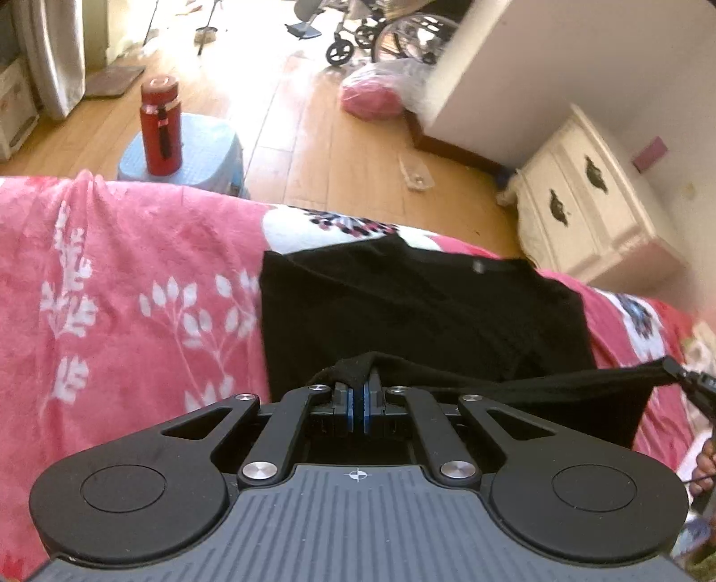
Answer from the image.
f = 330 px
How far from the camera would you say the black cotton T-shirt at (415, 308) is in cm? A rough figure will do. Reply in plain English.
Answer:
The camera is 32 cm from the black cotton T-shirt at (415, 308).
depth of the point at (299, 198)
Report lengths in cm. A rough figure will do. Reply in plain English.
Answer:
97 cm.
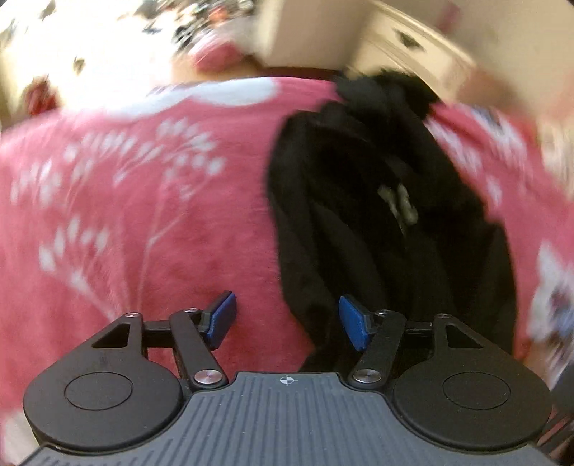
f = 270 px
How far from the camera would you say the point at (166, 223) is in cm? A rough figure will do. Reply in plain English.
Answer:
The camera is 17 cm from the point at (166, 223).
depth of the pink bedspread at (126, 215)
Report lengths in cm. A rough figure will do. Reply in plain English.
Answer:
16 cm.
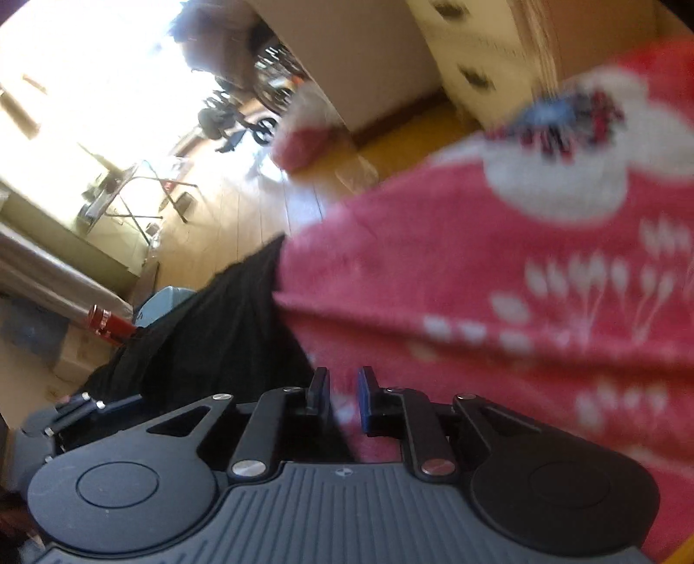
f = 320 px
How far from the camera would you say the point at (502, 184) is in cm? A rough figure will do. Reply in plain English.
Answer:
The camera is 19 cm from the point at (502, 184).
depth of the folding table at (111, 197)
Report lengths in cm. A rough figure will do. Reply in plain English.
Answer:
132 cm.
